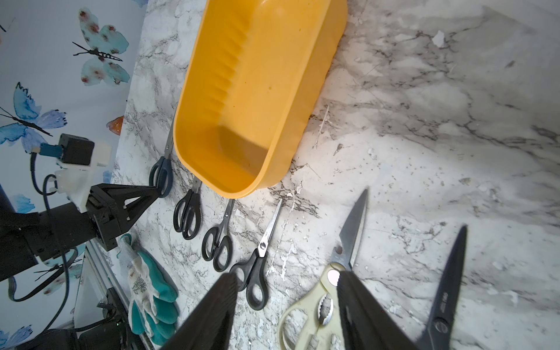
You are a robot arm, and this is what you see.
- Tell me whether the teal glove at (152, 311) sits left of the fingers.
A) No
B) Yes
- B)
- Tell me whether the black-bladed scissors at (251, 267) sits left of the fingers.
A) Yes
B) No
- A)
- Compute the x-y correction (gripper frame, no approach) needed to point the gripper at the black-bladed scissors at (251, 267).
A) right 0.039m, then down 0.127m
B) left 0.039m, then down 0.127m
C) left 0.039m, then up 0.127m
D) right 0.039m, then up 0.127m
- B)
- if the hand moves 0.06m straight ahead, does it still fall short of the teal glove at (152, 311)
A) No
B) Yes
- B)
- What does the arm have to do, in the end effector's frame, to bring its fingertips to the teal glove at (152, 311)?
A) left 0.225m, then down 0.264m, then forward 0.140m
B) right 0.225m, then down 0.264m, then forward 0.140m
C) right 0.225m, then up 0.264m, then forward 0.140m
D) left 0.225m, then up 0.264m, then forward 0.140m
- A)
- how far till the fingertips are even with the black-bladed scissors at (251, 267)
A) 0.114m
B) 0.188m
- A)
